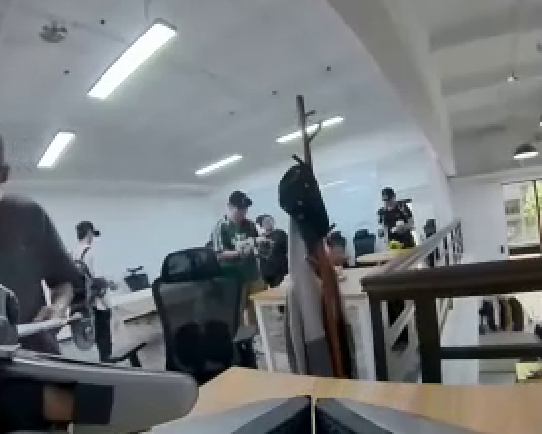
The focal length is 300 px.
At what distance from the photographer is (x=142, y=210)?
17.405 feet

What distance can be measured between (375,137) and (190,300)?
460.8 centimetres

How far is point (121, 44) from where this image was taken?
296.5cm

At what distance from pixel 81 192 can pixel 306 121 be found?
4790 mm

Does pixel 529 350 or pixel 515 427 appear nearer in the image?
pixel 515 427

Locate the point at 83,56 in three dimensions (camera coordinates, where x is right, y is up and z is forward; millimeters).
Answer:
(-2118, 1811, 2955)

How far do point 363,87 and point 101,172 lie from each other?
183.68 inches

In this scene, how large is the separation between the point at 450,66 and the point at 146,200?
215.86 inches

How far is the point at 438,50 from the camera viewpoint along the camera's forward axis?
3.300 meters

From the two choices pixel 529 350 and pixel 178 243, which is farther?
pixel 178 243

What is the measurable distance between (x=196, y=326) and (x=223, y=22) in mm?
3086

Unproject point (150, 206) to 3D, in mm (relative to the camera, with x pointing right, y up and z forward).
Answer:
(-2228, 223, 5424)

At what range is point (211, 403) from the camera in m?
0.696

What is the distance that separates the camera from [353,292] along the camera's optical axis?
5.416ft

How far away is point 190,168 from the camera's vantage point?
19.961 ft

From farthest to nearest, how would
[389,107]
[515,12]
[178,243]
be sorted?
[178,243], [389,107], [515,12]

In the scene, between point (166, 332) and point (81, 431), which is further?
point (166, 332)

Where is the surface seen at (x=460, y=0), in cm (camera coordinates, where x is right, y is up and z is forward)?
(204.6, 256.5, 262.3)

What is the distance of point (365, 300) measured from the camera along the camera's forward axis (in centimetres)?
158.3

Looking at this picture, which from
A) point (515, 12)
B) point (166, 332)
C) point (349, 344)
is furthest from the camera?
point (515, 12)

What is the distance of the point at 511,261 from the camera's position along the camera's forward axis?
57.3cm

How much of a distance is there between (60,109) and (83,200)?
1.511 m

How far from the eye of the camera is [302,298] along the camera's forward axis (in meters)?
1.107
